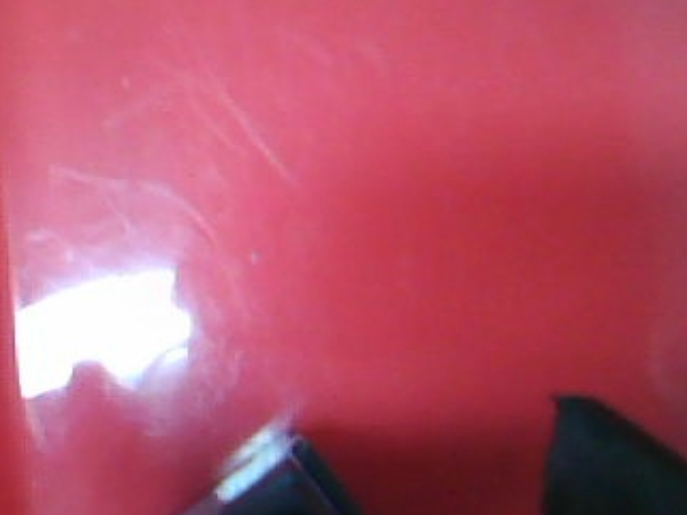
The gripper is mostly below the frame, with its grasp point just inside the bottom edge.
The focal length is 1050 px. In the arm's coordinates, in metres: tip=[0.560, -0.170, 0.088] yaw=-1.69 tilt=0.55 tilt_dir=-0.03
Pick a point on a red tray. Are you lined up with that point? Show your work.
Red tray: at (357, 80)
Spot straight below the gripper: (254, 470)
Error right in the image: about 0.020 m
Error up in the image: about 0.064 m
Image right, in the arm's axes = (cos(yaw), sin(yaw)) = (cos(-1.69), sin(-1.69)) = (-0.119, -0.993)
Image up, in the arm's axes = (-sin(yaw), cos(yaw)) = (0.993, -0.119)
Move = error right * image right + error up * image up = 0.020 * (-0.119, -0.993) + 0.064 * (0.993, -0.119) = (0.061, -0.027) m
Target = tip + move = (0.560, -0.170) + (0.061, -0.027) = (0.621, -0.197) m
Length of the move = sqrt(0.061^2 + (-0.027)^2) = 0.067 m
Lined up (within 0.02 m)? 0.067 >= 0.02, so no
